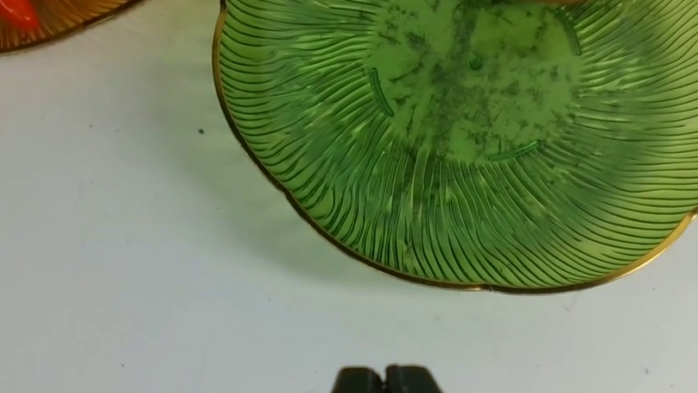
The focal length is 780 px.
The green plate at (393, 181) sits 37.2 cm from the camera.
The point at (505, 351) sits 35.2 cm from the camera.
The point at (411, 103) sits 38.8 cm from the camera.
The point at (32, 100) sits 39.1 cm from the camera.
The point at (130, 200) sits 37.4 cm from the camera.
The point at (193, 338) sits 35.3 cm from the camera.
